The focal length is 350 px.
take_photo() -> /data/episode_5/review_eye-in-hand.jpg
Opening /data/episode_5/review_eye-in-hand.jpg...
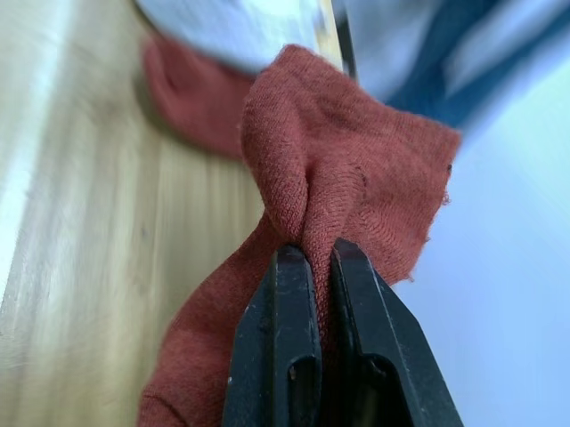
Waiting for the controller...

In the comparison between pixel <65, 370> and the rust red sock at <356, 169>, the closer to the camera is the rust red sock at <356, 169>.
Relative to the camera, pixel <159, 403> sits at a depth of 8.3 centimetres.
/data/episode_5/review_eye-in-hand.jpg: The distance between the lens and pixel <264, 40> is 30.3 centimetres.
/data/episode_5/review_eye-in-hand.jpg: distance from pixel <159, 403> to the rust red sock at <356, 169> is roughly 8.2 centimetres
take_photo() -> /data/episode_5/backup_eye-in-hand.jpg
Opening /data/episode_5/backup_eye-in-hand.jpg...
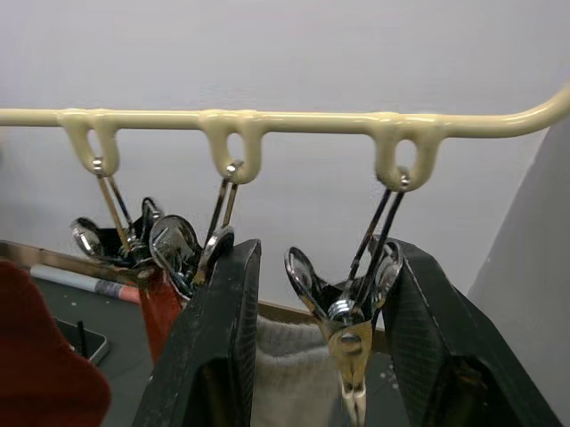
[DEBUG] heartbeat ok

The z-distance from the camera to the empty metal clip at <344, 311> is 8.6 centimetres.
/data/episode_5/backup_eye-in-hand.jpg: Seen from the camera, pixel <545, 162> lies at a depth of 64.8 centimetres.
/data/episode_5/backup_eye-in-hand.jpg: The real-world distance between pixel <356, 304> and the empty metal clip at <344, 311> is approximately 0.4 centimetres.
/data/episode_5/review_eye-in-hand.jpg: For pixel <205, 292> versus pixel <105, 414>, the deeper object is pixel <105, 414>.
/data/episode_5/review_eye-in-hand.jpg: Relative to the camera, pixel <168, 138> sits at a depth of 21.4 centimetres.
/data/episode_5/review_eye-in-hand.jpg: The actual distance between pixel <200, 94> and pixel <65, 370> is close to 17.7 centimetres.
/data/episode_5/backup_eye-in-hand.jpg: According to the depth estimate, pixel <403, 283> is 8.0 centimetres from the camera.
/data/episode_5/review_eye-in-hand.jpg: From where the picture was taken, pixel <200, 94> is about 23.6 centimetres away.
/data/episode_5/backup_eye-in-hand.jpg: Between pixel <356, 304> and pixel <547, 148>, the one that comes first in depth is pixel <356, 304>.
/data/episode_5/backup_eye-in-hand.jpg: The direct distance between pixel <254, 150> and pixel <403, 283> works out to 5.8 centimetres.
